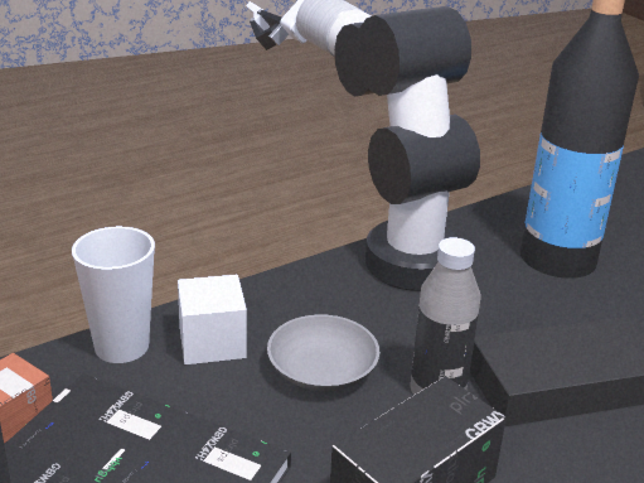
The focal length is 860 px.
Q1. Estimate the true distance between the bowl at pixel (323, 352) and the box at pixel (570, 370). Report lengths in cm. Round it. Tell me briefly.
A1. Best guess: 23 centimetres.

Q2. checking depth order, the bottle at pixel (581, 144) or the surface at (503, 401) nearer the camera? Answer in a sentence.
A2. The closer one is the surface at (503, 401).

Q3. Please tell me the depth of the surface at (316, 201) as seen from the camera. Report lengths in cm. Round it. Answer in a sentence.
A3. It's about 293 centimetres away.

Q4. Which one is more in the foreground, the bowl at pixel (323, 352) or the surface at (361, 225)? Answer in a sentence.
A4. The bowl at pixel (323, 352) is the nearer one.

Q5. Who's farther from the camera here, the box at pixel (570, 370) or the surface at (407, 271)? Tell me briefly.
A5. Probably the surface at (407, 271).

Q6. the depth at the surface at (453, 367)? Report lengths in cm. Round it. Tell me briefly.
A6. Maybe 77 centimetres.

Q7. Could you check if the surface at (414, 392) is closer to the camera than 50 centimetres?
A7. no

